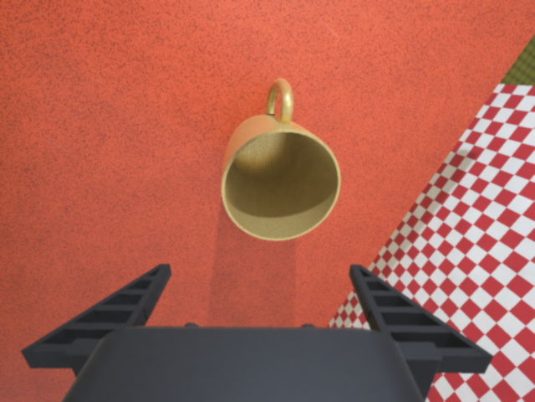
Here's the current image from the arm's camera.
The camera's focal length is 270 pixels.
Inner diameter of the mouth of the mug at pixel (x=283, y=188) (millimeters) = 92
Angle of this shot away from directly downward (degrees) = 27
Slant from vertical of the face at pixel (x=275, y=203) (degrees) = 4
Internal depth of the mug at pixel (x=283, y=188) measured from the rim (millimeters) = 119
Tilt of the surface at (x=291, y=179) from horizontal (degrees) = 83
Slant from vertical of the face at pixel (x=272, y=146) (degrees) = 90
